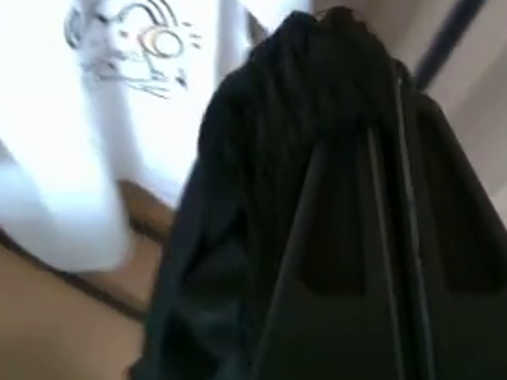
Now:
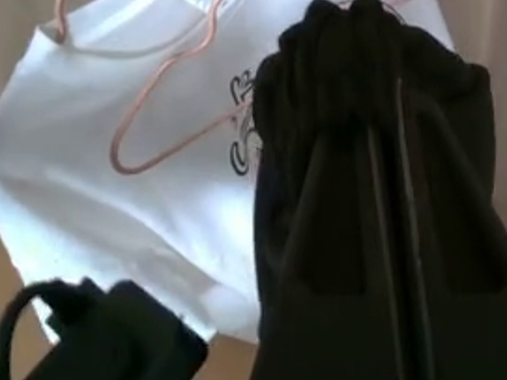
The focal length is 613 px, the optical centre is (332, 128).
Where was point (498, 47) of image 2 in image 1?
hidden
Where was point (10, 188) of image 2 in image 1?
out of view
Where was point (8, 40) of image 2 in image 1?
out of view
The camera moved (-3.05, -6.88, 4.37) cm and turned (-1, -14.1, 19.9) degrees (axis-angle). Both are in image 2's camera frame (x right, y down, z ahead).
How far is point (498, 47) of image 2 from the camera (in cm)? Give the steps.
In image 1: hidden, so can't triangulate
Depth by eye ≈ 82.7 cm
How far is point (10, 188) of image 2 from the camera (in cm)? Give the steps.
In image 1: out of view, so can't triangulate
Depth by eye ≈ 40.2 cm
